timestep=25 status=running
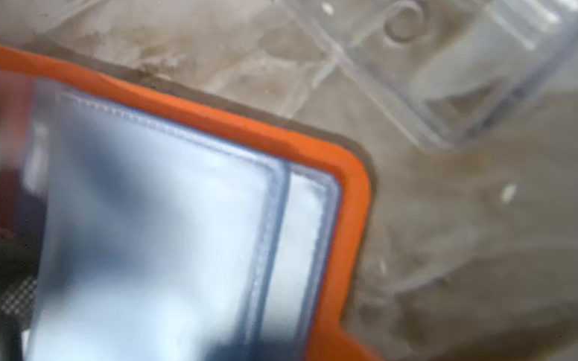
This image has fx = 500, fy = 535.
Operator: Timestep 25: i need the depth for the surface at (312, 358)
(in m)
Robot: 0.099 m
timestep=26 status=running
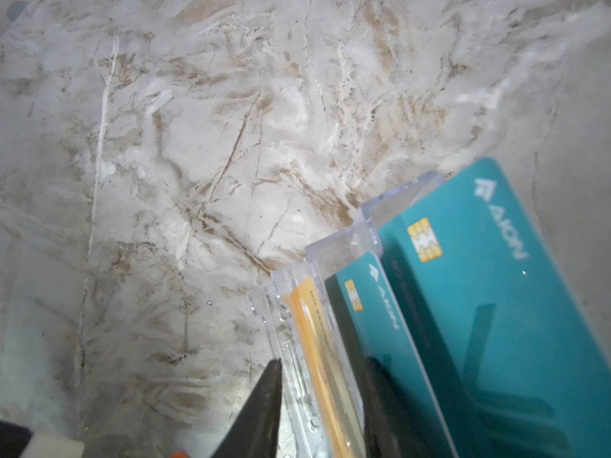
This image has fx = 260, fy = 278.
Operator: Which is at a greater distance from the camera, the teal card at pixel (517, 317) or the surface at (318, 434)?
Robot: the surface at (318, 434)
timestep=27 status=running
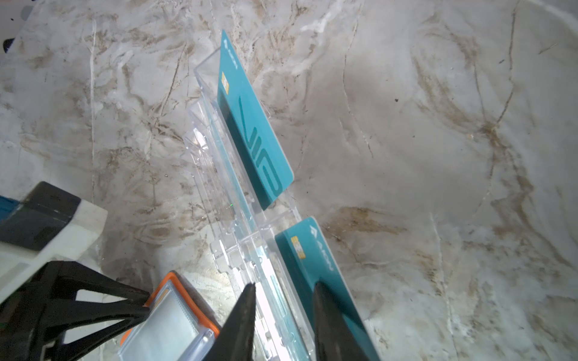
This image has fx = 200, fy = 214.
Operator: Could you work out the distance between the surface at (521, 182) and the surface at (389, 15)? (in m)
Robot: 0.177 m
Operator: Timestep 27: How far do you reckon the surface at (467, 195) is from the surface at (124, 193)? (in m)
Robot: 0.358 m
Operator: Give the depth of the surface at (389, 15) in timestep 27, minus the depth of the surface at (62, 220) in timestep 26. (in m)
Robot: -0.049 m
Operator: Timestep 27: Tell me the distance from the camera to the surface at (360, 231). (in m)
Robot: 0.181 m
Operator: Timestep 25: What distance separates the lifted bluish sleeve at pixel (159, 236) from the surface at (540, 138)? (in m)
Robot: 0.071 m
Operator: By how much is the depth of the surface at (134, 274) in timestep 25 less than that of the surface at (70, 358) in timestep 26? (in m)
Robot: 0.107 m
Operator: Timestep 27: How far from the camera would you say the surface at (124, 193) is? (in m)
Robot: 0.251 m
